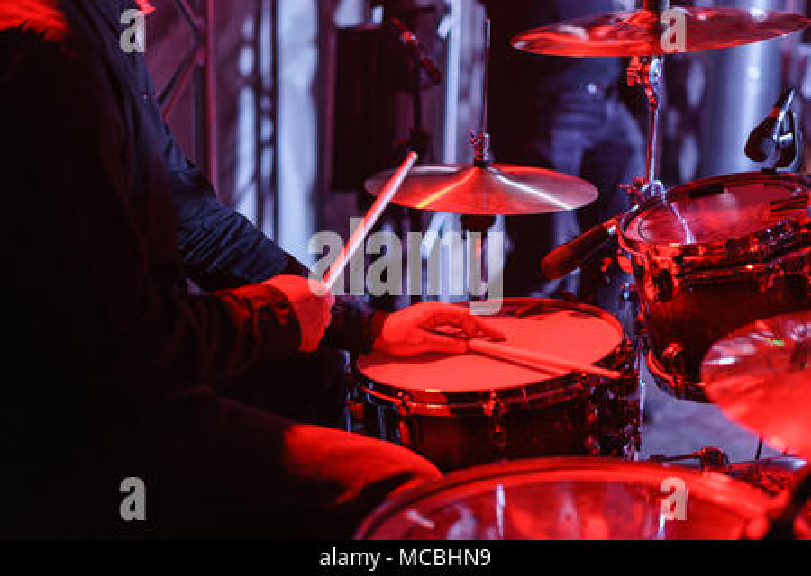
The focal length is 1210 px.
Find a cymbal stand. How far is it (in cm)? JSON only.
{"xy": [482, 159], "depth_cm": 193.6}
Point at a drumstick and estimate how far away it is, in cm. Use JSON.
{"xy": [537, 359], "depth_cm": 153.3}
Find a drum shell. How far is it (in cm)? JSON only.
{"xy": [512, 416], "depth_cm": 148.6}
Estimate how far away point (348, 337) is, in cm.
160.8
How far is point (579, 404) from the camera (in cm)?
151.3
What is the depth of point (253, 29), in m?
2.756
